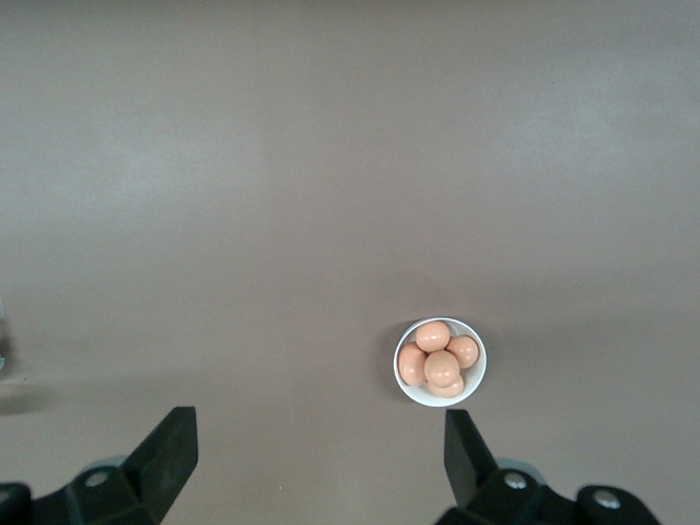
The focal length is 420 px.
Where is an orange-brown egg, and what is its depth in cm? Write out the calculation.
Pixel: (411, 358)
Opposite edges: (412, 343), (412, 385)
Span in the image = 385 - 343 = 42 px
Real span ≈ 5.2 cm
Depth = focal length * real span / span in the image = 420 * 5.2 / 42 = 52.0 cm
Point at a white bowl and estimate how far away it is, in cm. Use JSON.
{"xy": [473, 374], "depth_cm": 55.0}
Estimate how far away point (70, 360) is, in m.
0.581
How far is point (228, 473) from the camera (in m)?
0.605
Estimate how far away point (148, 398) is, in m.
0.589
